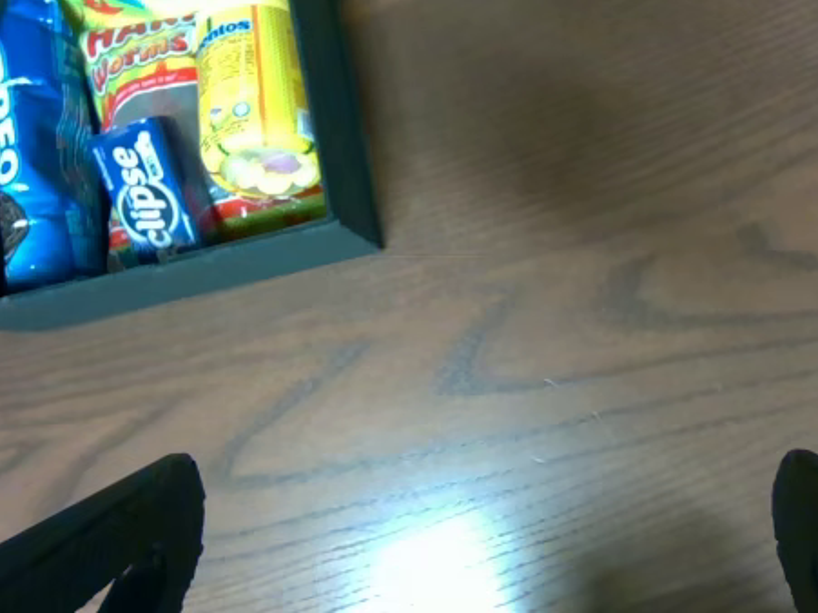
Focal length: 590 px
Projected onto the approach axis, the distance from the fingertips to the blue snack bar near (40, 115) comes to 24.5 centimetres.
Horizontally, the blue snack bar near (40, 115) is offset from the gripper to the left.
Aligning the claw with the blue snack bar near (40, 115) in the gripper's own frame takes 23.5 centimetres left and 2.4 centimetres up.
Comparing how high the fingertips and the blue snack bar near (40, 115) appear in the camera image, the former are lower.
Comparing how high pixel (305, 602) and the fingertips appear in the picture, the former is lower.
